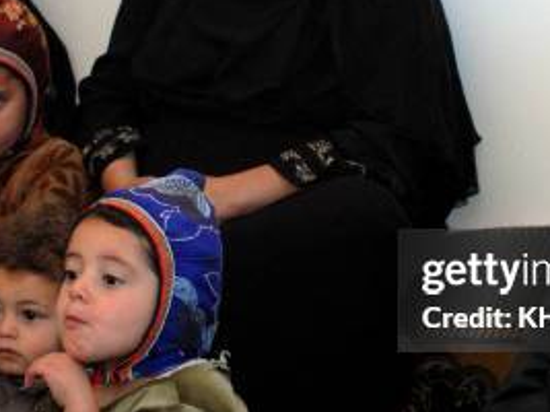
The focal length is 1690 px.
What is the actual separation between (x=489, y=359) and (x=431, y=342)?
15 cm

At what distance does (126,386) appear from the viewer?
263cm

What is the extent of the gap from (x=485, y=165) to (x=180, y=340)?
136 centimetres

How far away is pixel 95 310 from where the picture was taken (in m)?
2.58

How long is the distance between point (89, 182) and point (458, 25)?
91 cm

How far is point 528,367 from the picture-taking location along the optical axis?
9.83ft

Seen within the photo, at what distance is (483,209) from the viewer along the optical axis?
3.84 m

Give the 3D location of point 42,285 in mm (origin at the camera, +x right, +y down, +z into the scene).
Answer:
(-409, 139, 2973)

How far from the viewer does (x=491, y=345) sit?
3544mm

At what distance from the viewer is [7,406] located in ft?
10.00

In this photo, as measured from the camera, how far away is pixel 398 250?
11.1ft

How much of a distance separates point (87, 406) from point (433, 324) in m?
1.19

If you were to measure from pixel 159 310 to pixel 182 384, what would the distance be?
0.12 metres

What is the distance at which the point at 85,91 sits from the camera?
400 cm

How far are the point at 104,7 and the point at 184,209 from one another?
2.12 metres

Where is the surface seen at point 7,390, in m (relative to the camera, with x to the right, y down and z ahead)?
(-0.48, 0.33, 3.06)

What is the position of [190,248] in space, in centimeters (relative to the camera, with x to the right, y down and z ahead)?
(-13, 7, 267)

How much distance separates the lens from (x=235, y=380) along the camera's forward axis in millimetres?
3310
